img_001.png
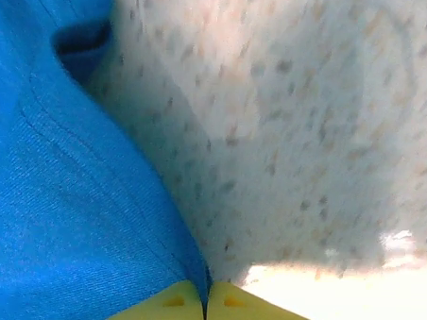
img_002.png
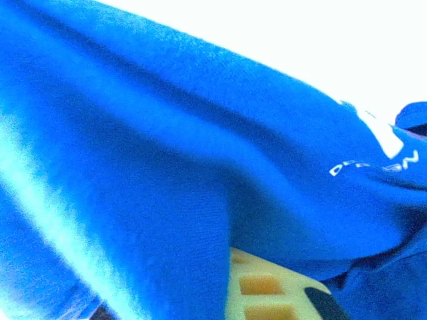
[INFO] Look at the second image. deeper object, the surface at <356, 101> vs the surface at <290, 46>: The surface at <290, 46>
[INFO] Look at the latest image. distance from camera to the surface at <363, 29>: 29 centimeters
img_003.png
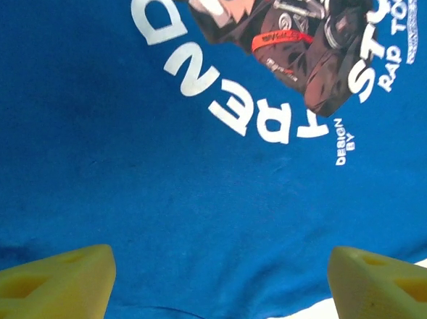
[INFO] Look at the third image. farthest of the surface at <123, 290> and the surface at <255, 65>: The surface at <255, 65>
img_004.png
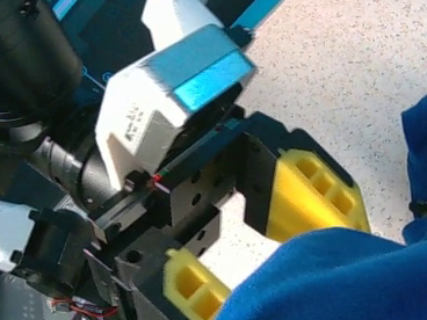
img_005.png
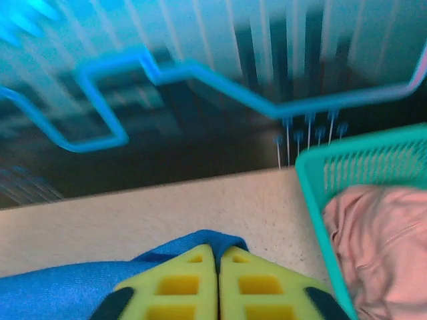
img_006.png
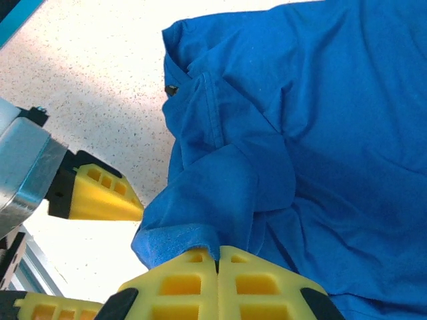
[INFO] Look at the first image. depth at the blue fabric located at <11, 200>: 10 centimeters
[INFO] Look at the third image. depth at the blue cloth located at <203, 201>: 17 centimeters
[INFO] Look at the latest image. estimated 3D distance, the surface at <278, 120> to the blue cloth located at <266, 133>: 2 centimeters
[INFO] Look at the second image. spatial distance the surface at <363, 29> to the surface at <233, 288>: 34 centimeters
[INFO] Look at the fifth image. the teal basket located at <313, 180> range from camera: 42 centimeters
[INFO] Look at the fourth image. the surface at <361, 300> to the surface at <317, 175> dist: 11 centimeters
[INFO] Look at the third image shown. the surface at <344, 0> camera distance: 22 centimeters
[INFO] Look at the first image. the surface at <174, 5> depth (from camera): 9 centimeters
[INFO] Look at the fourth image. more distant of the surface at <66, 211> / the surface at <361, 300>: The surface at <66, 211>
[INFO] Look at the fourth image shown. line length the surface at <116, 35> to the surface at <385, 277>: 68 centimeters
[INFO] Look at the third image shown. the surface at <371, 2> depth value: 23 centimeters
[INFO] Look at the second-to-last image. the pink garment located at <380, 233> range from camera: 35 centimeters
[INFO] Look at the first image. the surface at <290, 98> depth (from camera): 9 centimeters
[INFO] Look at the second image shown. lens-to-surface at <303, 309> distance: 6 centimeters
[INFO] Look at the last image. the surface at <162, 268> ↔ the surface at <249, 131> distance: 22 centimeters
